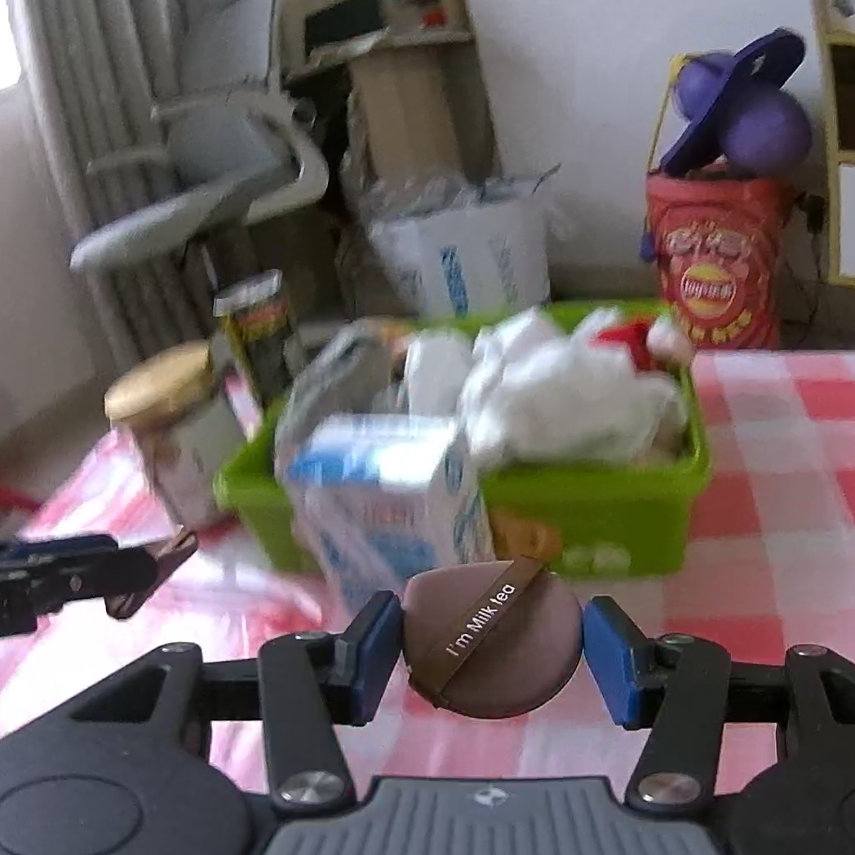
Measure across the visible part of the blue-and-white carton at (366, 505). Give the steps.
Physical size ≈ 7.8 cm
Edge pixels: (296, 530), (474, 468)
Apparent size = √((474 - 296)² + (530 - 468)²) = 188 px
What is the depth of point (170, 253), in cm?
148.6
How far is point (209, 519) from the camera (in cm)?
38.7
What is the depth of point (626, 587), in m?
0.29
